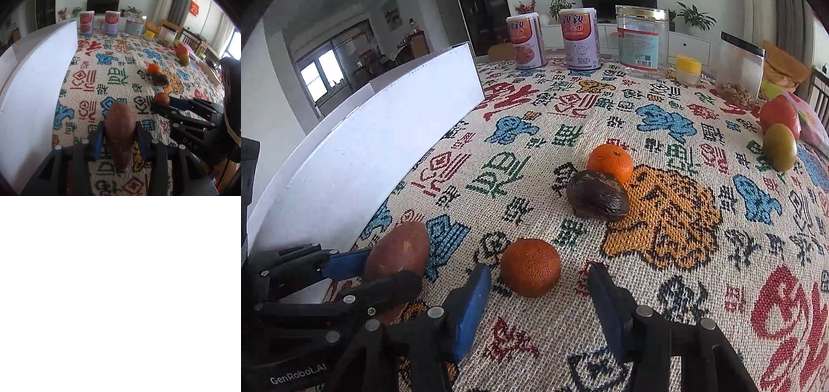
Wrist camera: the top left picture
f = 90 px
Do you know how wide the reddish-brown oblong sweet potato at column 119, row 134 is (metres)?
About 0.033 m.
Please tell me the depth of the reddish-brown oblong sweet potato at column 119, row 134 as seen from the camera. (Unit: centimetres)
About 9.3 cm.
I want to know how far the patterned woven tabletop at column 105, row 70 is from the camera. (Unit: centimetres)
About 19.8 cm.
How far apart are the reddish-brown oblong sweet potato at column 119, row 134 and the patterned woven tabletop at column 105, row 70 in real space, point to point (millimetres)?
About 148 mm.
